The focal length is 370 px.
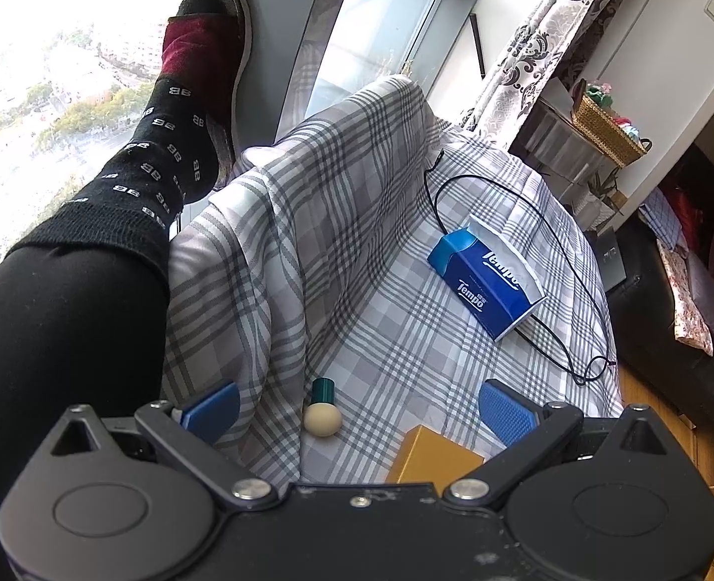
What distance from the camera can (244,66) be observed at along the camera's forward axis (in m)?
0.30

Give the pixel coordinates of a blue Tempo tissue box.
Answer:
(490, 282)

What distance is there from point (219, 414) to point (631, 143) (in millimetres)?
1066

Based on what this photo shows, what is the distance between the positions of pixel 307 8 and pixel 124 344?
29.9 centimetres

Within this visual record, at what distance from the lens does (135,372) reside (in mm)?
145

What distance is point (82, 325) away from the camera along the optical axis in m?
0.12

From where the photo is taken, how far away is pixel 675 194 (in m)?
1.12

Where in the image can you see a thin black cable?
(573,272)

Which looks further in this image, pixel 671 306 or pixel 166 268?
pixel 671 306

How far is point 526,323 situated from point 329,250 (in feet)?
1.19

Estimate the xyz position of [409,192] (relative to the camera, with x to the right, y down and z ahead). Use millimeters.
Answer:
(78, -148, 547)

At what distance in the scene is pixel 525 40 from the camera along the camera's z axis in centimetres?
81.3

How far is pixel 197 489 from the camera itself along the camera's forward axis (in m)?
0.06

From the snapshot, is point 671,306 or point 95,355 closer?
point 95,355

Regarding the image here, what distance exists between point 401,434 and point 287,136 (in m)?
0.31

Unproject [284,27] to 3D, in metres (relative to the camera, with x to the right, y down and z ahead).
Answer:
(-0.067, -0.240, 0.274)

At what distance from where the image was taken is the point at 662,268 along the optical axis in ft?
3.37

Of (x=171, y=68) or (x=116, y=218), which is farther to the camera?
(x=171, y=68)

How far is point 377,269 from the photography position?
1.616ft
